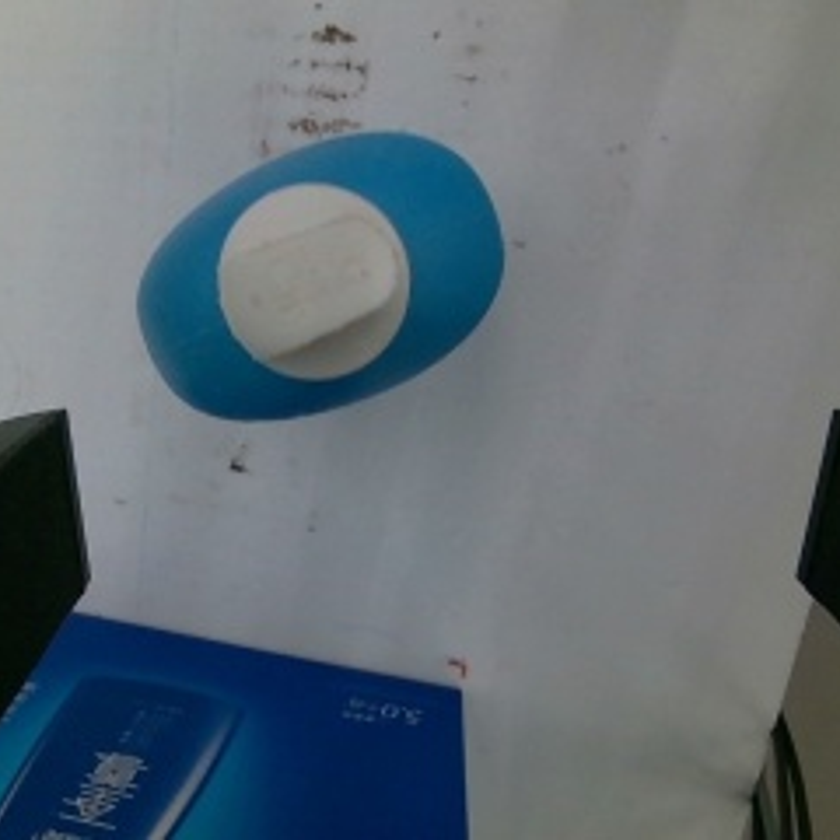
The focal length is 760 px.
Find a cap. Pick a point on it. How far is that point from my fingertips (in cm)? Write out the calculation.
Where the fingertips would meet: pixel (439, 470), depth ≈ 11.4 cm
Cap: pixel (313, 285), depth ≈ 11.9 cm
Forward = object depth - fingertip depth = 11.9 - 11.4 = 0.5 cm
Right of the fingertips ≈ -1.9 cm
Down from the fingertips ≈ -2.8 cm
Distance = √(forward² + right² + down²) = √(0.5² + (-1.9)² + (-2.8)²) = 3.4 cm
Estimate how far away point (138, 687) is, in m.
0.31
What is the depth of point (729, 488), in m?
0.32
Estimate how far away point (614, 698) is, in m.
0.35
